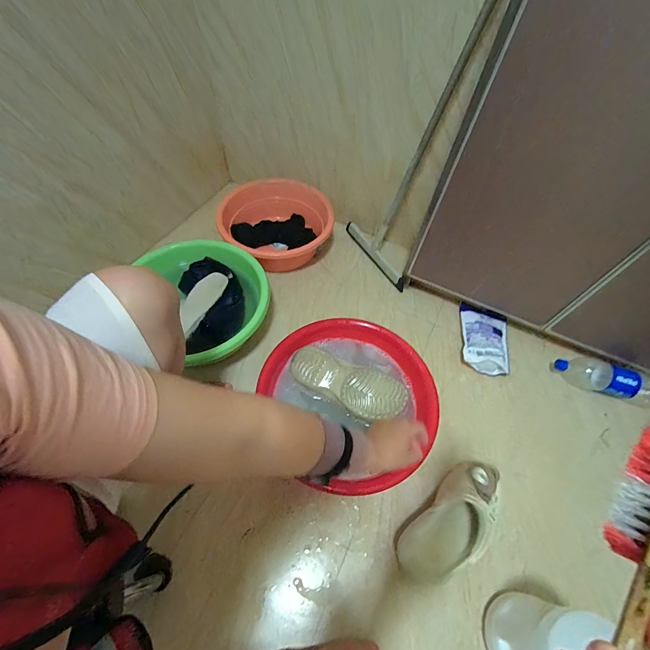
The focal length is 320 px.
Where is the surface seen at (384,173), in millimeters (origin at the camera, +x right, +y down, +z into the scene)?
(183, -463, 978)

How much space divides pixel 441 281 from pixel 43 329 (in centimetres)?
86.4

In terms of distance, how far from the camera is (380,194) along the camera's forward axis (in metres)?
1.021

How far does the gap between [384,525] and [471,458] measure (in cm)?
24.9

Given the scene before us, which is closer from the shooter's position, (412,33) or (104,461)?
(104,461)

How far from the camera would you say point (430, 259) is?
2.808 ft

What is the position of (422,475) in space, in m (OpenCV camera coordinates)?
(0.212, 0.326, 0.690)

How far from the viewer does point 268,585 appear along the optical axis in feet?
1.939

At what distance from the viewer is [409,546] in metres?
0.561

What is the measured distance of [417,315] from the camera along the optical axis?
0.926 meters

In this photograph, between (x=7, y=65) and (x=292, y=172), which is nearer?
(x=7, y=65)

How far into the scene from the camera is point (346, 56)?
2.554 ft

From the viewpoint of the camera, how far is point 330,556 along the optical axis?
619 mm

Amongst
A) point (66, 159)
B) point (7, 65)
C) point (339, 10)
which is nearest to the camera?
point (7, 65)

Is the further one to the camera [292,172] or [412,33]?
[292,172]

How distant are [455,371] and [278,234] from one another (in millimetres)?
704

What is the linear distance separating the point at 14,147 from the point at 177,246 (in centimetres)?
33.7

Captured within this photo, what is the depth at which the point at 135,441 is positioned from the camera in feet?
0.774

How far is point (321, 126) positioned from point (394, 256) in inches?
18.16

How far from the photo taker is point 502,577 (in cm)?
60.2

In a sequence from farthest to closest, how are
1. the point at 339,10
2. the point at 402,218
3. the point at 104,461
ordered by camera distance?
the point at 402,218 > the point at 339,10 > the point at 104,461

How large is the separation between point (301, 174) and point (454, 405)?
2.925 feet

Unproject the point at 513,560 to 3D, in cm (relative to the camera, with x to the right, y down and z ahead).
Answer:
(37.0, 46.0, 62.0)
